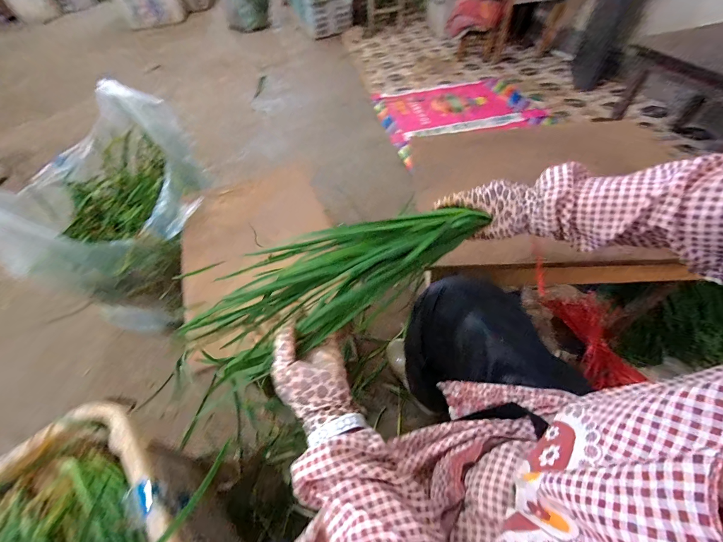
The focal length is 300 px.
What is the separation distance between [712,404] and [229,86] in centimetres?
257.4

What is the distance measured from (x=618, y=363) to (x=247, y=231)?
1.015 meters

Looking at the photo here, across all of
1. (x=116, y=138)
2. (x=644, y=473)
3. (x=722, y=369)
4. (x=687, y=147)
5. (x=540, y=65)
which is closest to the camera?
(x=644, y=473)

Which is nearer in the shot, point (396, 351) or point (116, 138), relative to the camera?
point (396, 351)

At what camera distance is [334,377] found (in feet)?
1.135

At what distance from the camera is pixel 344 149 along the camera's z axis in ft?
4.999

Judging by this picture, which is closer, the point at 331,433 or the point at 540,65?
the point at 331,433

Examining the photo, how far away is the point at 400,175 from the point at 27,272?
1341mm

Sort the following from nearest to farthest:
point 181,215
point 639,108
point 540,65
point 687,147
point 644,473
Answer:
point 644,473 < point 181,215 < point 687,147 < point 639,108 < point 540,65

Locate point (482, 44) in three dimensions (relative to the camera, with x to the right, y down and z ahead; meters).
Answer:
(0.836, -1.563, 2.104)

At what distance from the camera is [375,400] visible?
0.824 metres

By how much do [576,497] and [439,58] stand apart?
8.227 ft

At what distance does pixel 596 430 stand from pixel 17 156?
264.5cm

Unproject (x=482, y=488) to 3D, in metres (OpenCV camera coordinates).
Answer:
(0.123, 0.222, 0.310)

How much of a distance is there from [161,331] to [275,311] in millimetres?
766

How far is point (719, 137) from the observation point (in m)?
1.295

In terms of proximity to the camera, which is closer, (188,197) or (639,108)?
(188,197)

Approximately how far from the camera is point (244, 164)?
1657 millimetres

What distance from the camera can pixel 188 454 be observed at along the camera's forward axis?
747 mm

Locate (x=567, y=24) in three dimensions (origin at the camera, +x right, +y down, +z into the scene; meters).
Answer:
(1.296, -1.551, 1.913)

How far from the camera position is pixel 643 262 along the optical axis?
540mm

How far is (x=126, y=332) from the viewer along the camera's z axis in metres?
0.997

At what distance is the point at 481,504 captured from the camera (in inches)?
11.83
